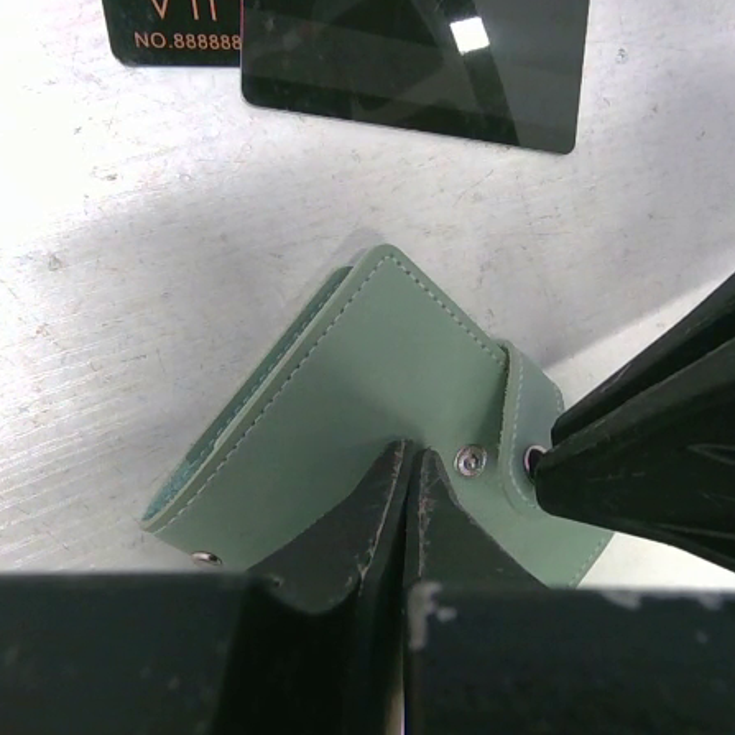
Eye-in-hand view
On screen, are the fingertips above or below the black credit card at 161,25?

In the frame, the fingertips are below the black credit card at 161,25.

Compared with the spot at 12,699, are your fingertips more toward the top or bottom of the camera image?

The fingertips are closer to the top edge than the spot at 12,699.

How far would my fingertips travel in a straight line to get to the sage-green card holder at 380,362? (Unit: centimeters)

About 2.4 cm from the sage-green card holder.

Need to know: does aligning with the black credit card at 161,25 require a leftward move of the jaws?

Yes

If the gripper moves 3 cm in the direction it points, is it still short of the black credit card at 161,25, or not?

Yes

